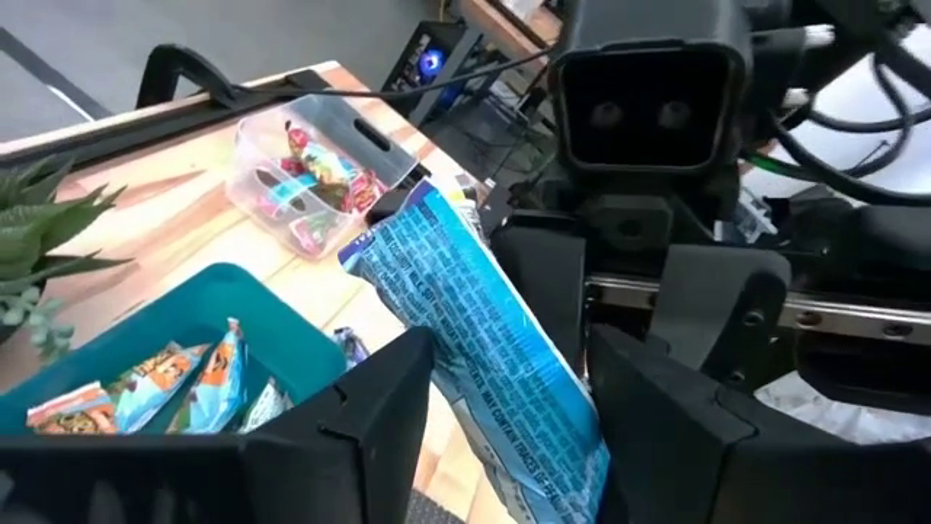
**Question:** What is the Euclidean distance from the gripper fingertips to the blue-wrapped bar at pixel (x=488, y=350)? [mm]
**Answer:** 9

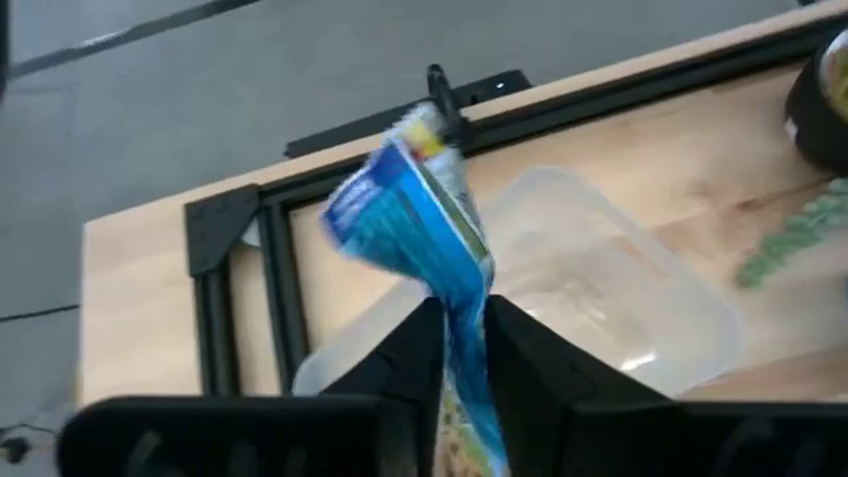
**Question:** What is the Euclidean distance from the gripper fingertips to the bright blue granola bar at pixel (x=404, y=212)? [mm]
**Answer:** 35

